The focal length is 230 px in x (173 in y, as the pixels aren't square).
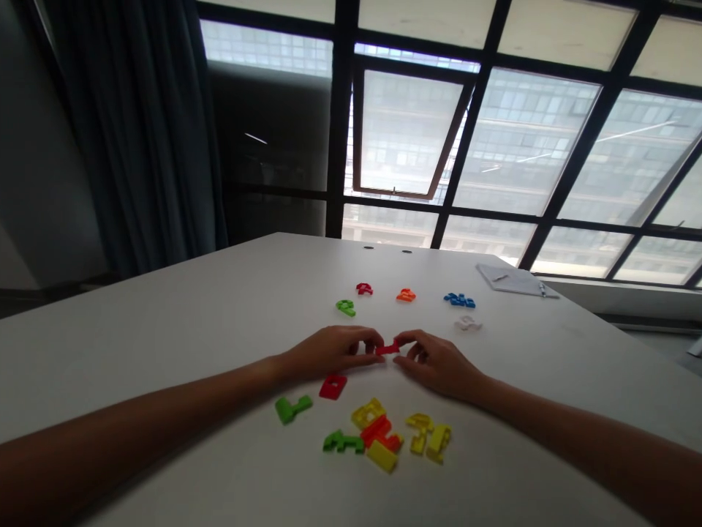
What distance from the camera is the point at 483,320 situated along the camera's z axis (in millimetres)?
490

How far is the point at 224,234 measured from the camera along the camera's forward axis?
194.5 cm

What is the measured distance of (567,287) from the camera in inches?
63.85

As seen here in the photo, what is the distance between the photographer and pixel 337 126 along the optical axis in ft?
4.783

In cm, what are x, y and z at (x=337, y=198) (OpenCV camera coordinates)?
(-8.7, -61.5, 168.6)

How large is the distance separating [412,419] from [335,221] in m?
1.644

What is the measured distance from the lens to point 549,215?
1.461 meters

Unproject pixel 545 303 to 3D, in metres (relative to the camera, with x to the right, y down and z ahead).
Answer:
(0.564, 0.157, 0.573)

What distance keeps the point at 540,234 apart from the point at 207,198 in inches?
95.65

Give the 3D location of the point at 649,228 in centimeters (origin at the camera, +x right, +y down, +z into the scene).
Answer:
(244.3, -38.0, 145.0)

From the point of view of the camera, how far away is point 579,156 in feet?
4.145

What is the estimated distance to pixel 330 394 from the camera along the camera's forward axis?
312 mm

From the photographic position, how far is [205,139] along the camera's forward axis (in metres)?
1.490

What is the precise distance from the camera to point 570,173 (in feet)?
4.271
